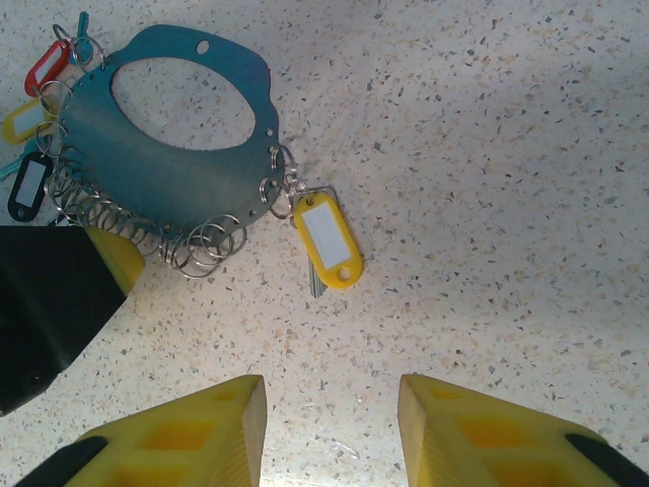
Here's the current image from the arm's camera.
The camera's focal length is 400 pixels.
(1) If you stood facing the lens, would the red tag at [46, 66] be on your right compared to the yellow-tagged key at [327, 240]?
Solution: yes
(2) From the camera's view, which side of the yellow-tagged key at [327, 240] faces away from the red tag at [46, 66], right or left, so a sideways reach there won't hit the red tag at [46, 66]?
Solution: right
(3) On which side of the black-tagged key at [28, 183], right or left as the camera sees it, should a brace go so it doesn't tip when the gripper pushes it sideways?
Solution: left
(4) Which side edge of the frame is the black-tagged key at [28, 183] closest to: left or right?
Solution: left
